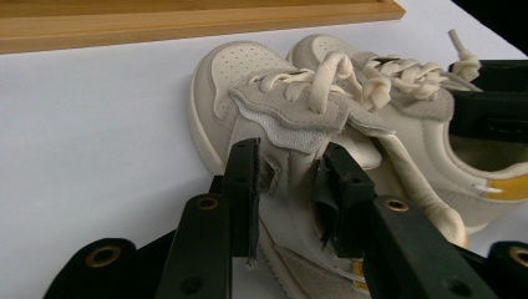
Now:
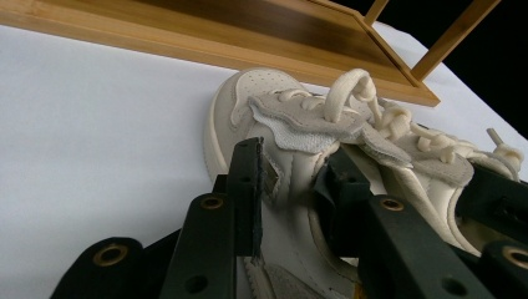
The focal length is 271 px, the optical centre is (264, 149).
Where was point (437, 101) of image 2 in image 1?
[403, 12]
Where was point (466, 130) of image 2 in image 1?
[433, 35]
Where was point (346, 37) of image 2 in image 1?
out of view
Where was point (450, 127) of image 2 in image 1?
[418, 37]
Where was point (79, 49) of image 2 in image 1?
[39, 62]
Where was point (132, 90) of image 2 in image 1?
[113, 92]
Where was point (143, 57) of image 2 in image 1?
[108, 52]
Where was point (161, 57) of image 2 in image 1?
[125, 46]
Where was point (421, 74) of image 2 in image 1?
out of view
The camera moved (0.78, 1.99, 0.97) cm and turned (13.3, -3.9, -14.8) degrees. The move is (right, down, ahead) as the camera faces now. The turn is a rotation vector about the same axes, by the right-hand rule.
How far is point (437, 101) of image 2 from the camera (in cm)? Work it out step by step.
Same point in image 1: (403, 12)
Lens distortion: small
With the camera's turn undone = (403, 12) rotated by (-13.3, 3.9, 14.8) degrees = (438, 119)
Shift in y = 119 - 101 = 18 px
Pixels from centre = 119 - 149 = -30 px
Depth = (focal length * move down - pixels from centre * move ahead) / shift = (271 * 1.99 - (-30) * 0.97) / 18 = (539.29 - (-29.1)) / 18 = 568.39 / 18 = 31.6 cm
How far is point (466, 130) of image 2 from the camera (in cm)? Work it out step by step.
Same point in image 1: (433, 35)
Lens distortion: small
With the camera's turn undone = (433, 35) rotated by (-13.3, 3.9, 14.8) degrees = (466, 147)
Shift in y = 147 - 130 = 17 px
Pixels from centre = 147 - 149 = -2 px
Depth = (focal length * move down - pixels from centre * move ahead) / shift = (271 * 1.99 - (-2) * 0.97) / 17 = (539.29 - (-1.94)) / 17 = 541.23 / 17 = 31.8 cm
